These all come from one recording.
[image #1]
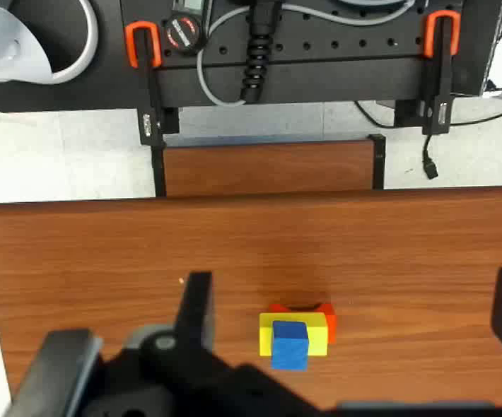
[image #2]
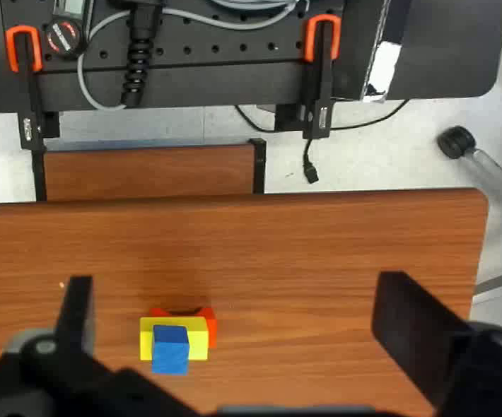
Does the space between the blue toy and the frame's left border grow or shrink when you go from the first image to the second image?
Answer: shrink
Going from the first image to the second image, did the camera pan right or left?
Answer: right
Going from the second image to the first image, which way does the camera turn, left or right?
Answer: left
